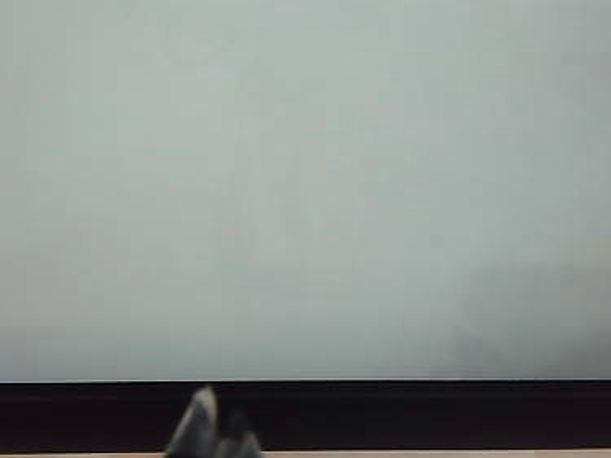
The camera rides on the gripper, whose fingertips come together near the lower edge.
I need the approach-axis distance from the fingertips to the whiteboard at (274, 79).
(a) 26 in
(b) 12 in
(b) 12 in

Hey, is the hand aimed at the whiteboard at (274, 79) to within about 2 in?
(a) No
(b) Yes
(a) No

